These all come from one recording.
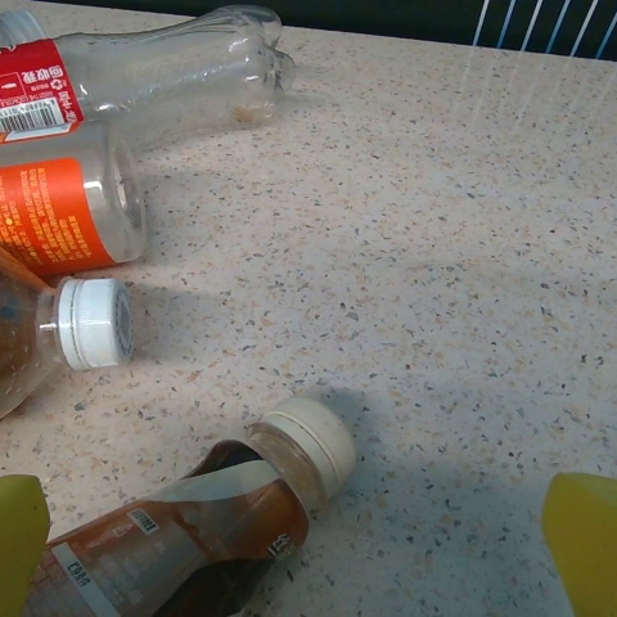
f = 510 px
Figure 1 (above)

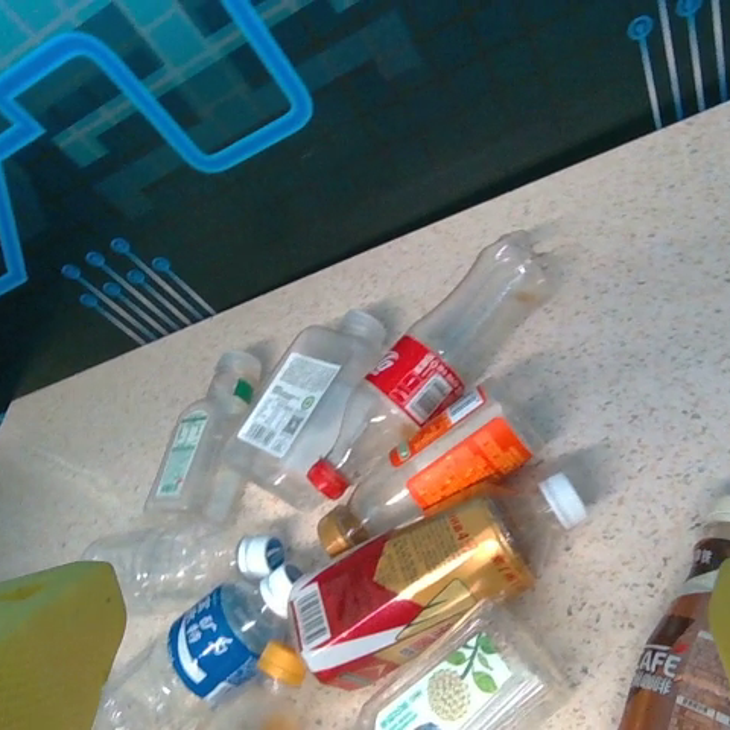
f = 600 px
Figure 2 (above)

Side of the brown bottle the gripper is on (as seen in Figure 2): left
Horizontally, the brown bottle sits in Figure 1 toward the left.
